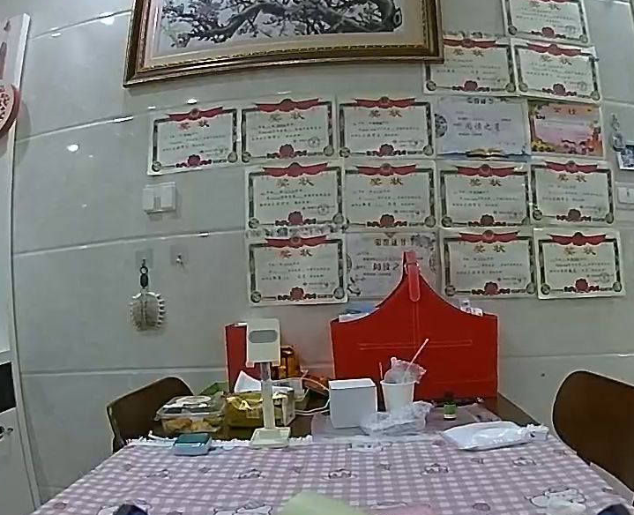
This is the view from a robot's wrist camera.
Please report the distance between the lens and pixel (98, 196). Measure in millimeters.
Relative to the camera, pixel (98, 196) sits at a depth of 1584 mm.
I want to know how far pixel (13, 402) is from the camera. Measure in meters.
Pixel (13, 402) lies at roughly 1.537 m from the camera.
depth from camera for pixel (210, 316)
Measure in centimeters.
Seen from the camera, pixel (210, 316) lies at a depth of 152.9 cm.
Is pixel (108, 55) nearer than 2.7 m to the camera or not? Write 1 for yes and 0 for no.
1
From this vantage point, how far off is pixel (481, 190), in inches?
The distance between the lens and pixel (481, 190) is 58.2 in.
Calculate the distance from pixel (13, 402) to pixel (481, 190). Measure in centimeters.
The distance from pixel (13, 402) to pixel (481, 190) is 158.4 cm.
